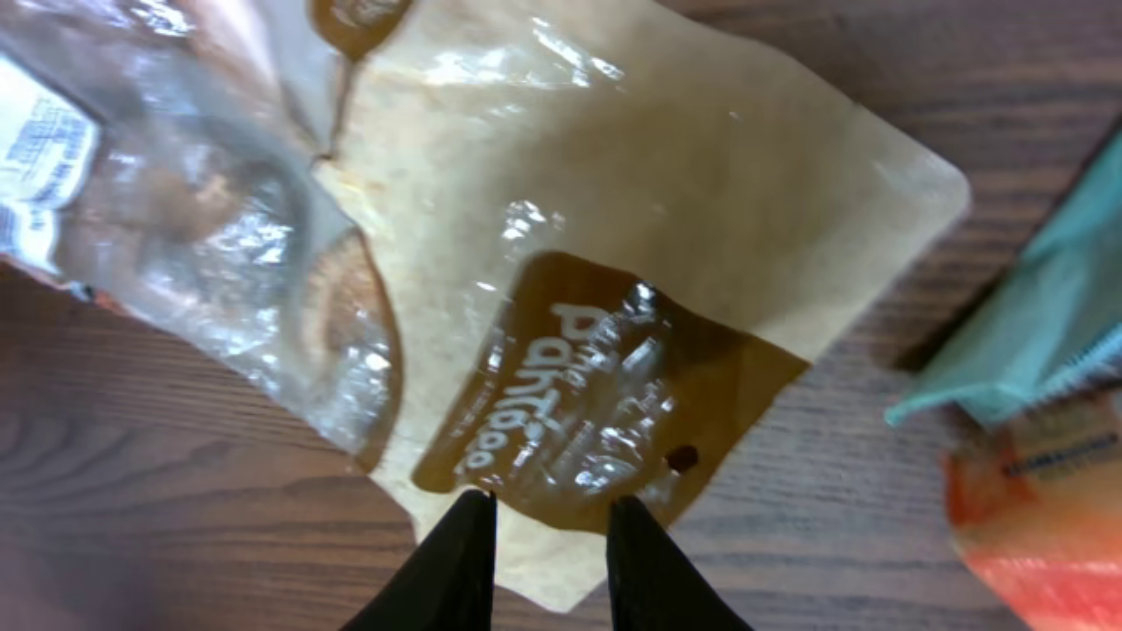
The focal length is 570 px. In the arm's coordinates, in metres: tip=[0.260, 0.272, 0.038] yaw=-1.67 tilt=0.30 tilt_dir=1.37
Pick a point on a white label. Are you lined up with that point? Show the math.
White label: pixel (48, 132)
Where the gripper would land: (601, 417)
Offset right in the picture: about -0.129 m
Offset up in the picture: about 0.056 m
Picture right, in the arm's axes = (cos(yaw), sin(yaw)) = (cos(-1.67), sin(-1.67)) = (-0.099, -0.995)
Picture up, in the arm's axes = (-sin(yaw), cos(yaw)) = (0.995, -0.099)
Move = offset right * picture right + offset up * picture up = -0.129 * (-0.099, -0.995) + 0.056 * (0.995, -0.099) = (0.068, 0.123) m
Target = tip + move = (0.260, 0.272) + (0.068, 0.123) = (0.328, 0.395) m
Distance to move = sqrt(0.068^2 + 0.123^2) = 0.141 m
Lined up (within 0.02 m)? 0.141 >= 0.02, so no
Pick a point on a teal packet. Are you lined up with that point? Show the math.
Teal packet: pixel (1035, 351)
Where the gripper would land: (601, 417)
Offset right in the picture: about 0.069 m
Offset up in the picture: about 0.029 m
Picture right, in the arm's axes = (cos(yaw), sin(yaw)) = (cos(-1.67), sin(-1.67)) = (-0.099, -0.995)
Picture up, in the arm's axes = (-sin(yaw), cos(yaw)) = (0.995, -0.099)
Move = offset right * picture right + offset up * picture up = 0.069 * (-0.099, -0.995) + 0.029 * (0.995, -0.099) = (0.022, -0.072) m
Target = tip + move = (0.260, 0.272) + (0.022, -0.072) = (0.282, 0.200) m
Distance to move = sqrt(0.022^2 + (-0.072)^2) = 0.075 m
Lined up (within 0.02 m)? 0.075 >= 0.02, so no
